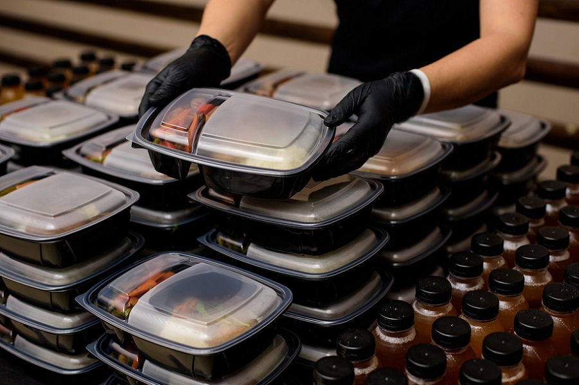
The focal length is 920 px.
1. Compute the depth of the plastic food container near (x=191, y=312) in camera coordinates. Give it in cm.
91.3 cm
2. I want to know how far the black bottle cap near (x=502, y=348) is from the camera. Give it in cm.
87.4 cm
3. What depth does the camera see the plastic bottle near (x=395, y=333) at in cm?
94.1 cm
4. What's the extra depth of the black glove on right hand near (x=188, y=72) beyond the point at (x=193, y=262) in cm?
19.2 cm
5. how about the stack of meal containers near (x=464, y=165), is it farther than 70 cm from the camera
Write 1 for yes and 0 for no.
1
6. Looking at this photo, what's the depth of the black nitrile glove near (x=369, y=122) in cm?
104.8 cm
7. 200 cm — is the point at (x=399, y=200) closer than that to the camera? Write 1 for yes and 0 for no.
1
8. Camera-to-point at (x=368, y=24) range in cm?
145.1 cm
